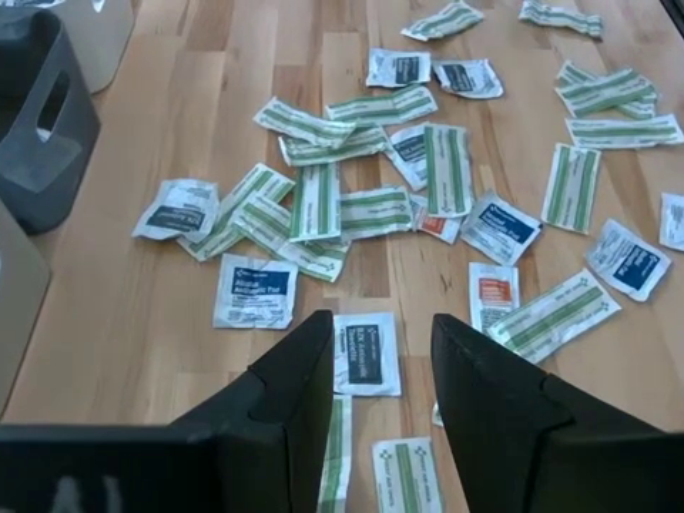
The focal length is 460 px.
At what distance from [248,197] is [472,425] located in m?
0.275

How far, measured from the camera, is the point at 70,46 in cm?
32.1

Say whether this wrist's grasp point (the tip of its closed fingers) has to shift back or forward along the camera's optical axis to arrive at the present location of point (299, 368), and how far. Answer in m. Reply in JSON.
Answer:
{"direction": "back", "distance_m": 0.034}

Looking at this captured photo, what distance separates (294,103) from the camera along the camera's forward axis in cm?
38.8

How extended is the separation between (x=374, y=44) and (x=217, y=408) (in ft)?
1.409

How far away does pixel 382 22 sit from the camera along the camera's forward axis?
0.448 meters

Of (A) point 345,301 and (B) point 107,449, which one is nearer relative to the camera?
(B) point 107,449

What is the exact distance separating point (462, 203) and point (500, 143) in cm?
7.3

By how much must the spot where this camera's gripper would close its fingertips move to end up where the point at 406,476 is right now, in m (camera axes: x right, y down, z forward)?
(0.023, 0.098, 0.135)

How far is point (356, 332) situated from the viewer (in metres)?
0.284

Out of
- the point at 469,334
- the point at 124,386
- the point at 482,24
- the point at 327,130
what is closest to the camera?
the point at 469,334

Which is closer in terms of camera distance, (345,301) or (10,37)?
(345,301)

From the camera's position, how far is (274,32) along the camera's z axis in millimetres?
436

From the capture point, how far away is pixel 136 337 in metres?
0.281

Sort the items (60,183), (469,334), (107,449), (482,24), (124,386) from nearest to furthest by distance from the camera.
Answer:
(107,449) → (469,334) → (124,386) → (60,183) → (482,24)

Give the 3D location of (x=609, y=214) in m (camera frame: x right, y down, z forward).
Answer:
(0.198, -0.031, 0.336)

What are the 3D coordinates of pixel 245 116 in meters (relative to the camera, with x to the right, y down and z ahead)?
(-0.079, -0.115, 0.379)

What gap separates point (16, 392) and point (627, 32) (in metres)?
0.590

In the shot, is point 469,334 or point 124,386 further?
point 124,386

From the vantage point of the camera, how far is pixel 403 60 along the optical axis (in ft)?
1.367

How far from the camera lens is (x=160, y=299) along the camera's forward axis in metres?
0.295

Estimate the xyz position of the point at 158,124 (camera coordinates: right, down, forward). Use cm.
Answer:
(-14.7, -10.6, 37.3)

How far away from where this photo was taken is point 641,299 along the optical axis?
30.1 centimetres

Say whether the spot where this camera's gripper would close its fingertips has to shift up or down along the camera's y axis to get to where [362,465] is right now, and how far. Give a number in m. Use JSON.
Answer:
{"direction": "down", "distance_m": 0.092}

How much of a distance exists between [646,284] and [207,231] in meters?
0.301

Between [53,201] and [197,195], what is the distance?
9.3 cm

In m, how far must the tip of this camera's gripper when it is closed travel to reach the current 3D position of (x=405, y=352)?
0.177
